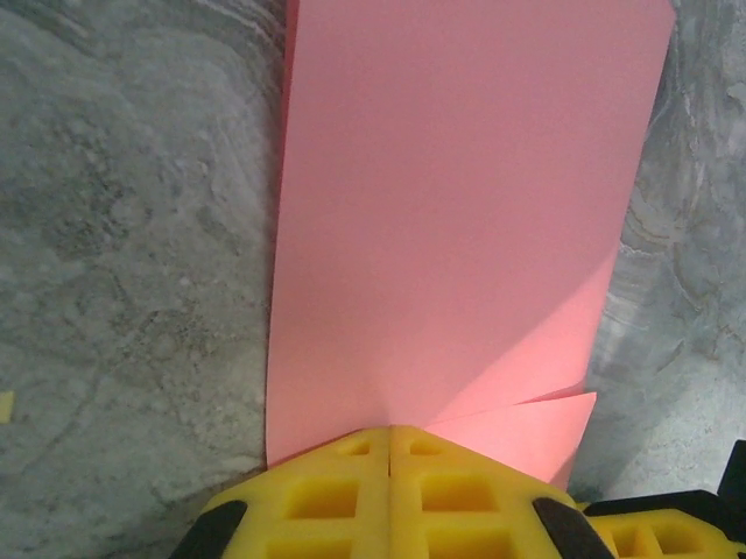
Does reaching the paper near column 466, row 210 mean moving the hand left or right?
Relative to the end effector, the paper near column 466, row 210 falls on the right.
By how much should the gripper move forward to bring its tips level with the paper near column 466, row 210?
Measured along the approach axis, the fingertips are short of the paper near column 466, row 210 by 2.2 centimetres.
How much up-down offset separates the paper near column 466, row 210 from the TCP's approach line in the tool frame?
In the tool frame, the paper near column 466, row 210's up/down displacement from the approach line is 4.4 centimetres up.
